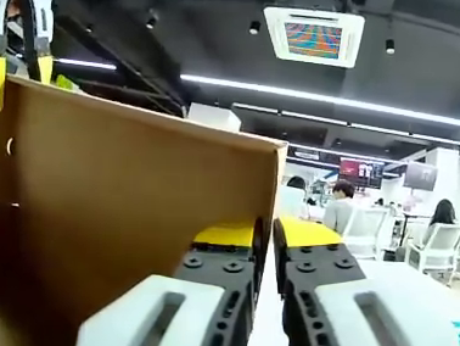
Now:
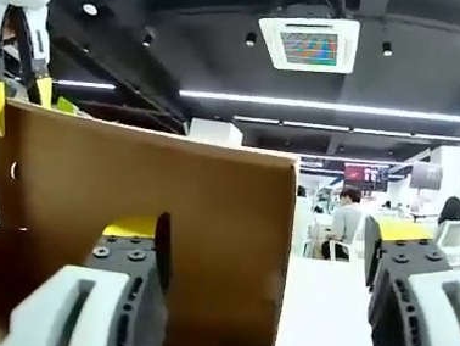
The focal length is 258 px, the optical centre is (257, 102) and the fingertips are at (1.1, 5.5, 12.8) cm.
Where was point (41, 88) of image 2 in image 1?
[42, 65]
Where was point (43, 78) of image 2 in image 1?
[44, 56]
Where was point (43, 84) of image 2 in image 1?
[44, 62]
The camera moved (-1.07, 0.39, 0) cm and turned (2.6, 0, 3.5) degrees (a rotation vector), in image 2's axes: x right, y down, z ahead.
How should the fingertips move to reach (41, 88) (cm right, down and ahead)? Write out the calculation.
Same point in image 1: (42, 65)
Lens distortion: too large to triangulate
Depth by eye ≈ 18.9 cm
Right of the camera ≈ -21.6 cm
Down from the camera ≈ -1.4 cm
Offset = (right, down, depth) − fingertips = (-21.6, -1.4, 18.9) − (1.1, 5.5, 12.8) = (-22.7, -6.9, 6.1) cm
Between the fingers? no
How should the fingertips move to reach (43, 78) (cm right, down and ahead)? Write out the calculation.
Same point in image 1: (44, 56)
Lens distortion: too large to triangulate
Depth by eye ≈ 19.4 cm
Right of the camera ≈ -22.0 cm
Down from the camera ≈ -2.4 cm
Offset = (right, down, depth) − fingertips = (-22.0, -2.4, 19.4) − (1.1, 5.5, 12.8) = (-23.1, -7.9, 6.6) cm
Between the fingers? no
